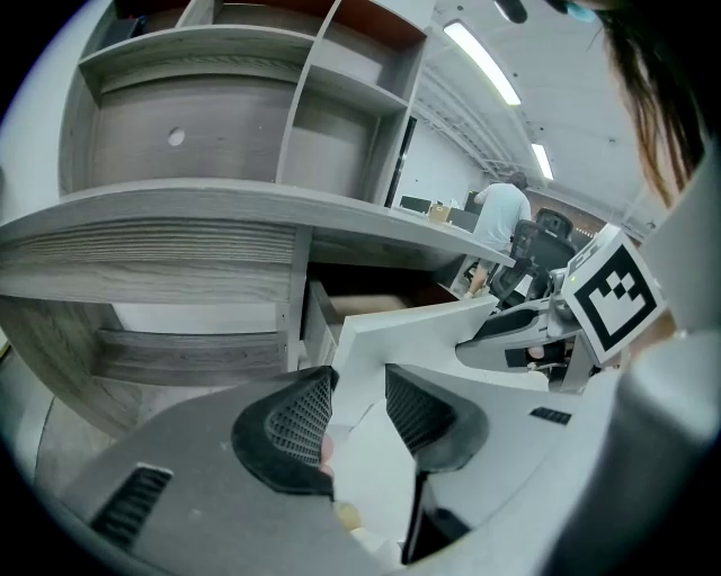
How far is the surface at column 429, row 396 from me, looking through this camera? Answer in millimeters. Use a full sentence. Along the camera's viewing axis, the surface at column 429, row 396 is 69 millimeters out.
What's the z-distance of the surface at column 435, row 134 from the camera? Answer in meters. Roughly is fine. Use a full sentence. The depth of the surface at column 435, row 134 is 2.80 meters.
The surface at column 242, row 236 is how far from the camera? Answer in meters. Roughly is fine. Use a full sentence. In camera coordinates, the surface at column 242, row 236 has a depth of 0.09 meters.
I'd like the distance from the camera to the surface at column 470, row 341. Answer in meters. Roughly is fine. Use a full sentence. In this image, the depth of the surface at column 470, row 341 is roughly 0.16 meters.
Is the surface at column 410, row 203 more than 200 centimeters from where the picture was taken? Yes.
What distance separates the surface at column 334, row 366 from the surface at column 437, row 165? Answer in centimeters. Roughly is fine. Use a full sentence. The estimated distance from the surface at column 437, row 165 to the surface at column 334, row 366 is 455 centimeters.
